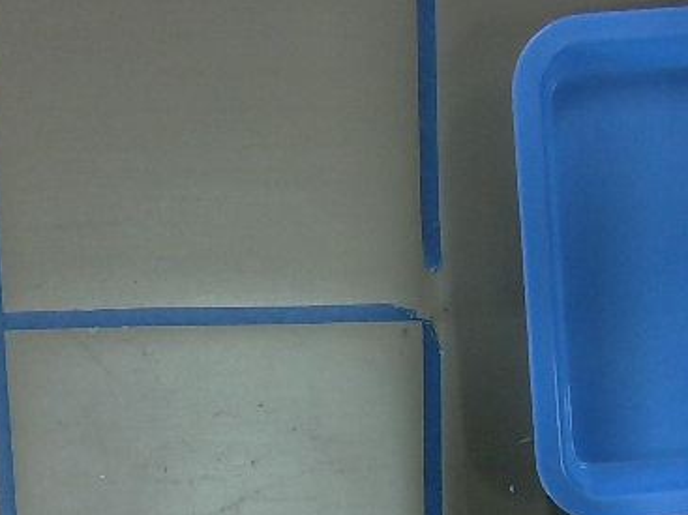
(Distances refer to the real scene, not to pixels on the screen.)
The distance of the spot at (441, 396) from the spot at (685, 315) is about 5.7 inches.
Looking through the camera, the spot at (265, 321) is about 19.2 inches away.
By my estimate, the spot at (216, 467) is 19.3 inches from the camera.
The estimated depth of the spot at (255, 55) from the camera is 19.1 inches.
From where the picture was taken, the spot at (441, 396) is about 19.0 inches away.
By my estimate, the spot at (347, 218) is 19.0 inches from the camera.
The spot at (265, 321) and the spot at (255, 55) are 5.7 inches apart.
The spot at (685, 315) sits 18.5 inches from the camera.
